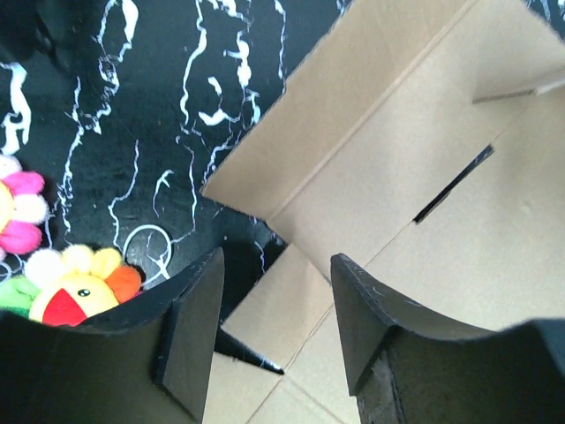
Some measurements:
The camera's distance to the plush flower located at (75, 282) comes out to 175 mm.
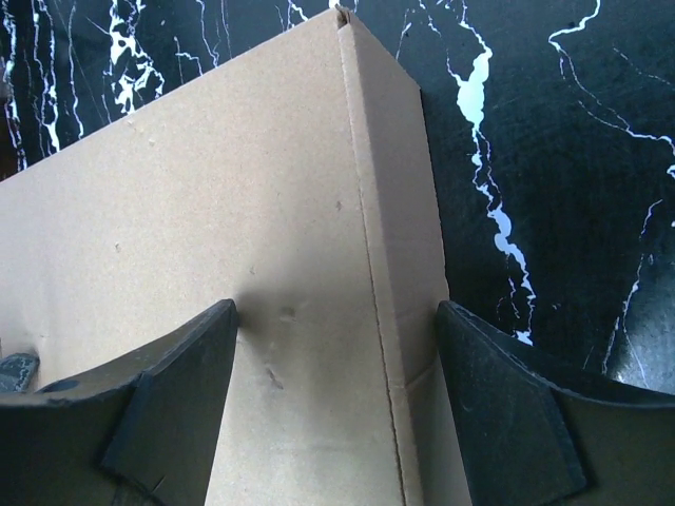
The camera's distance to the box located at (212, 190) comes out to 151 mm.
